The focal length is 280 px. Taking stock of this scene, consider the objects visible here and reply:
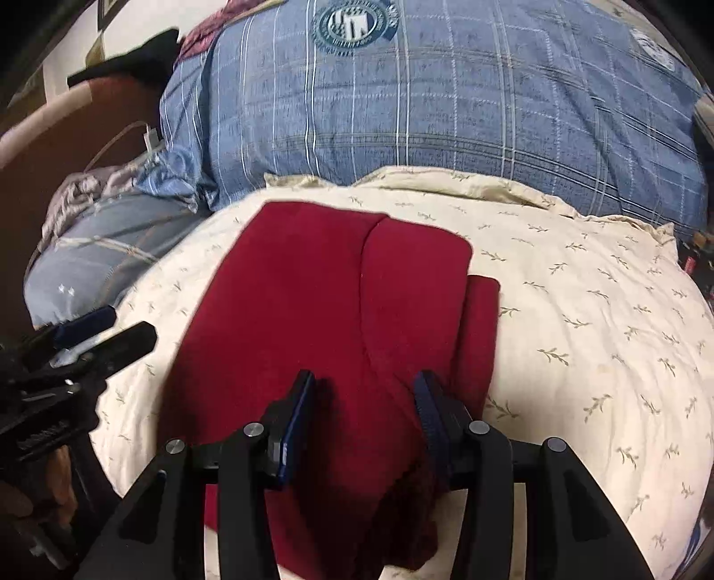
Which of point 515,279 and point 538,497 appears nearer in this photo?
point 538,497

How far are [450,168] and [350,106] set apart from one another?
0.171m

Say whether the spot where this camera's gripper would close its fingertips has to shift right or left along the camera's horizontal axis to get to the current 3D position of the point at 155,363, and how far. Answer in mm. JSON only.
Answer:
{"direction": "left", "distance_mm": 192}

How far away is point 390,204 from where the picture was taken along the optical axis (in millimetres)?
298

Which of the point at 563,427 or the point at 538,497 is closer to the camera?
the point at 538,497

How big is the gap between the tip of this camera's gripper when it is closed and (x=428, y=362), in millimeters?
34

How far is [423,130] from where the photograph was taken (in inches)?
11.96

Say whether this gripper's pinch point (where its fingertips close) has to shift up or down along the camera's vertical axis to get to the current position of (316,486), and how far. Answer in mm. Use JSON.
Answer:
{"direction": "down", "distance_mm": 43}

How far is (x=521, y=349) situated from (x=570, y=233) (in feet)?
0.598

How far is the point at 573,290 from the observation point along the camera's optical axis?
165mm

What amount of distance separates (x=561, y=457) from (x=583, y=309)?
0.478ft

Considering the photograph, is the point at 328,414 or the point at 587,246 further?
the point at 587,246

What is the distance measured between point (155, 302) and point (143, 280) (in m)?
0.087

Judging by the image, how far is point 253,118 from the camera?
0.352 metres

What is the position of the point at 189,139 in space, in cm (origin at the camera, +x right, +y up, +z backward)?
(-34.9, 32.9, -39.0)

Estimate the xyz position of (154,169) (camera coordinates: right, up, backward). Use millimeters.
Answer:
(-439, 282, -394)

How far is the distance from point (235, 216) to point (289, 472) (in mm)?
376

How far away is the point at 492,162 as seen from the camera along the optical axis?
11.37 inches

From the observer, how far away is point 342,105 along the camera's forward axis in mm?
322

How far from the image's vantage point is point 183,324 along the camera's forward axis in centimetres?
22.3

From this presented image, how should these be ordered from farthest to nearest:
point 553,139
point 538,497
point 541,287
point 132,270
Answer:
1. point 132,270
2. point 553,139
3. point 541,287
4. point 538,497

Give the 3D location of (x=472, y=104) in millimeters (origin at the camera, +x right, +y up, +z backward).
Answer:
(138, 254, -257)

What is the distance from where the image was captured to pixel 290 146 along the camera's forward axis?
0.367m

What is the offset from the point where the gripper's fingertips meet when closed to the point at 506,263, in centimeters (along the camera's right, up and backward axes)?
(11.5, 7.0, -6.9)

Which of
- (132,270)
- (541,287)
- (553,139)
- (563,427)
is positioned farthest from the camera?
(132,270)

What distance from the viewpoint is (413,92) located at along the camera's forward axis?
0.917 feet

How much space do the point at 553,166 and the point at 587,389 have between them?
0.961ft
